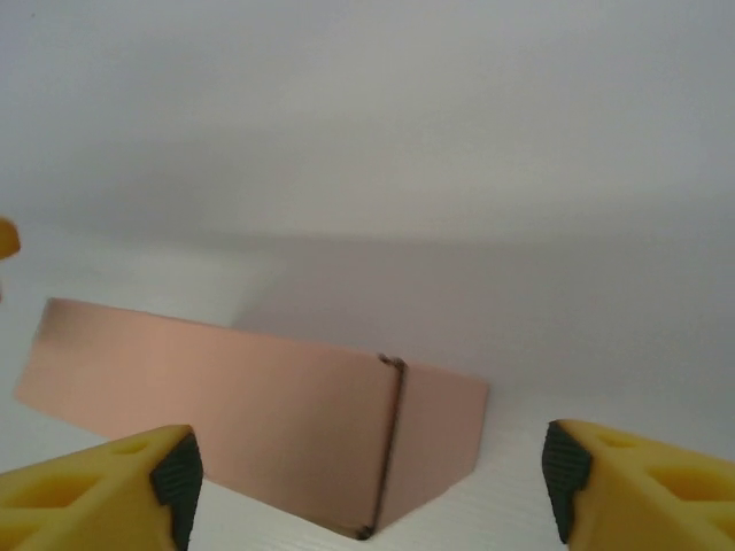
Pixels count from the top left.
sensor-to-point at x=14, y=198 distance (centimeters) = 41.6
estimated depth of the point at x=657, y=370 (centimeters) = 17.1
depth of the point at x=451, y=217 (centimeters) = 22.6
camera-nearest of the point at x=114, y=84 and the point at x=526, y=426 = point at x=526, y=426
the point at x=608, y=163 depth estimate (centimeters) = 20.2
